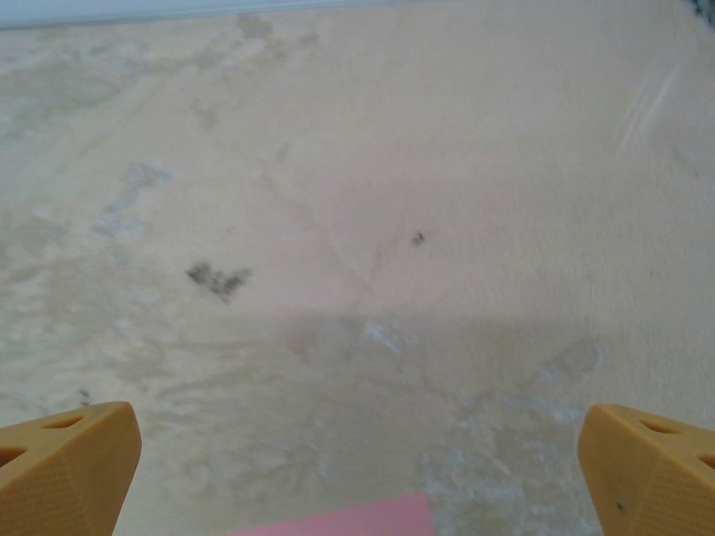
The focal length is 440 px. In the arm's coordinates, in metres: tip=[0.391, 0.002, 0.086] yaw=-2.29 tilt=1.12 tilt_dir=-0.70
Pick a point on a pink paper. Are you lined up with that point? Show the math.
Pink paper: pixel (403, 516)
Going straight down, the gripper lands at: (370, 491)
Error right in the image: about 0.012 m
Error up in the image: about -0.007 m
Image right, in the arm's axes = (cos(yaw), sin(yaw)) = (cos(-2.29), sin(-2.29)) = (-0.659, -0.752)
Image up, in the arm's axes = (-sin(yaw), cos(yaw)) = (0.752, -0.659)
Move = error right * image right + error up * image up = 0.012 * (-0.659, -0.752) + (-0.007) * (0.752, -0.659) = (-0.013, -0.004) m
Goal = tip + move = (0.391, 0.002) + (-0.013, -0.004) = (0.378, -0.002) m
Length of the move = sqrt((-0.013)^2 + (-0.004)^2) = 0.014 m
Lined up (within 0.02 m)? 0.014 < 0.02, so yes
